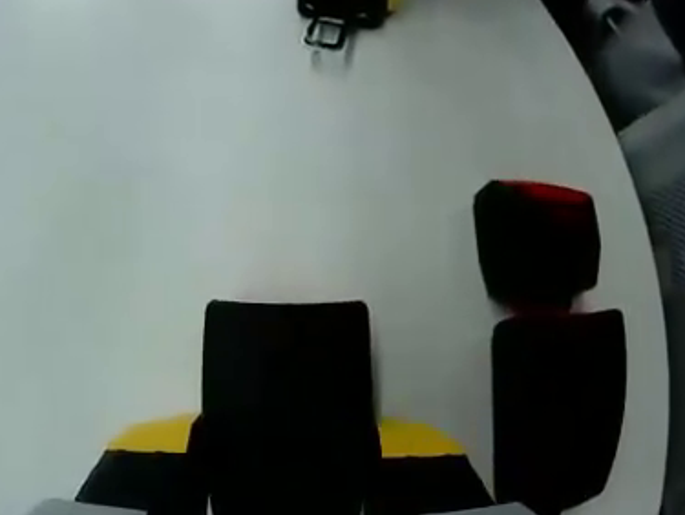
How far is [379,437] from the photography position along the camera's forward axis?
0.10 metres

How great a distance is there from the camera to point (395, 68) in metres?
0.20

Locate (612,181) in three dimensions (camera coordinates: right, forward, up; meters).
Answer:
(0.168, 0.192, 0.041)

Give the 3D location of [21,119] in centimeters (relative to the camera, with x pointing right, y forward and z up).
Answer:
(-19.3, 16.4, 8.3)

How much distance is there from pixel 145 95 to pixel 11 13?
236 mm

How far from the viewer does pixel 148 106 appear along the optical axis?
0.17m

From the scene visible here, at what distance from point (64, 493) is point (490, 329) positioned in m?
0.19

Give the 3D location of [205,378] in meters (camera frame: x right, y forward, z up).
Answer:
(-0.038, 0.102, -0.035)

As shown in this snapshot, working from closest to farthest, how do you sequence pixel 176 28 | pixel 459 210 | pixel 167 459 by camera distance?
pixel 167 459 → pixel 459 210 → pixel 176 28

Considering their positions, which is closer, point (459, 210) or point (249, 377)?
point (249, 377)

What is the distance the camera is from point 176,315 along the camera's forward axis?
0.14 meters

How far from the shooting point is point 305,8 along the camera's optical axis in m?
0.19

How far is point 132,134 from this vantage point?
167mm

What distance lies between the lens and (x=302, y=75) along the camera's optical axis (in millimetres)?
189

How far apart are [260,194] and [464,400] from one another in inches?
4.81

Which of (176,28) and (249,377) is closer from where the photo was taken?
(249,377)

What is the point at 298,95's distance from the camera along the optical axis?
0.18 meters

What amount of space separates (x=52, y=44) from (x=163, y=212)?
7.33 inches

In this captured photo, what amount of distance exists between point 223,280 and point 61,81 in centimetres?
17.6

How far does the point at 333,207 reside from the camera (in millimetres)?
165

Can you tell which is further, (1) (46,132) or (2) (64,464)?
(1) (46,132)

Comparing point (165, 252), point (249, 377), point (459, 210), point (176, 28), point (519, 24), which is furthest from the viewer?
point (519, 24)

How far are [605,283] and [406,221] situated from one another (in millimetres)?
115
